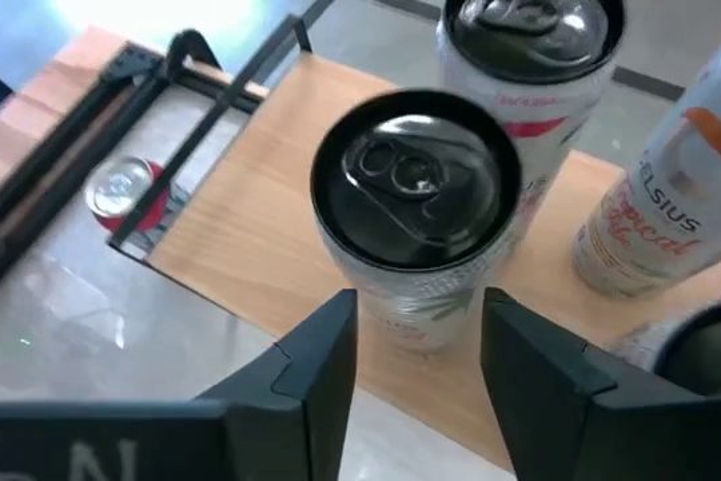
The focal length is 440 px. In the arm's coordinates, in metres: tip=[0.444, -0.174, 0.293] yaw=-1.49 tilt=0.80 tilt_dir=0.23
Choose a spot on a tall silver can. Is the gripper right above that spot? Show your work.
Tall silver can: at (414, 201)
Spot straight below the gripper: (443, 384)
Offset right in the picture ≈ -0.001 m
Offset up in the picture ≈ 0.025 m
Picture right, in the arm's axes = (cos(yaw), sin(yaw)) = (cos(-1.49), sin(-1.49)) = (0.081, -0.997)
Picture up, in the arm's axes = (-sin(yaw), cos(yaw)) = (0.997, 0.081)
Move = offset right × picture right + offset up × picture up = -0.001 × (0.081, -0.997) + 0.025 × (0.997, 0.081) = (0.025, 0.003) m
New position = tip + move = (0.444, -0.174) + (0.025, 0.003) = (0.469, -0.171) m
Length of the move = √(0.025² + 0.003²) = 0.025 m
Lined up (within 0.02 m)? 0.025 ≥ 0.02, so no
